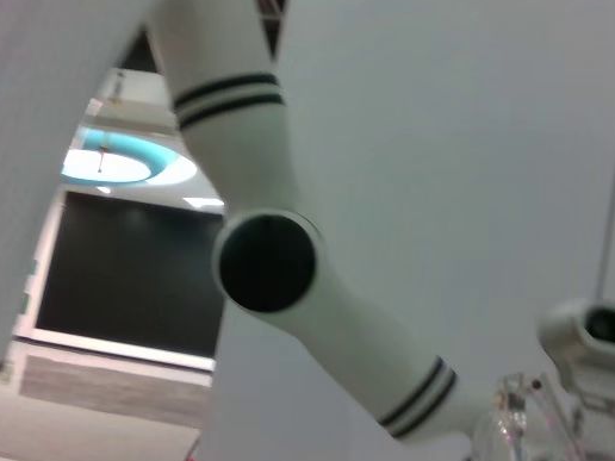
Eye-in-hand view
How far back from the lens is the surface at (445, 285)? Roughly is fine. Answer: 0.72 metres or so.
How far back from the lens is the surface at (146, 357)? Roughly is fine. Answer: 5.86 metres or so.
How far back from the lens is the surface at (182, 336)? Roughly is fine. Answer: 5.80 metres or so.
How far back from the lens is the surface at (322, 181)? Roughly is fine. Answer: 0.76 metres or so.
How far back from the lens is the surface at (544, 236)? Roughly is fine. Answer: 0.71 metres or so.
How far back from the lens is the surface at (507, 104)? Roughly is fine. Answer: 0.73 metres or so.
